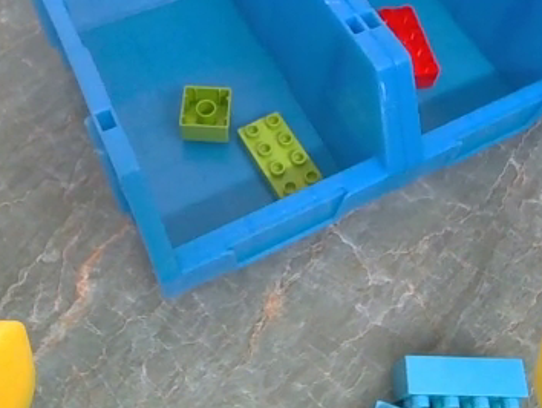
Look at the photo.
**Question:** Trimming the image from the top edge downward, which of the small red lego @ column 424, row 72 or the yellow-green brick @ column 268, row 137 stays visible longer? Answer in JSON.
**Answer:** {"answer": "the yellow-green brick"}

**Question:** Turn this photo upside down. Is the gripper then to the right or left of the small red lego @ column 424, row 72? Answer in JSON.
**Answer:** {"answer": "right"}

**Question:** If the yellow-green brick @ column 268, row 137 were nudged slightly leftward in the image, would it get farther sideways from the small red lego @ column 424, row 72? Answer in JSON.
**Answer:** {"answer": "yes"}

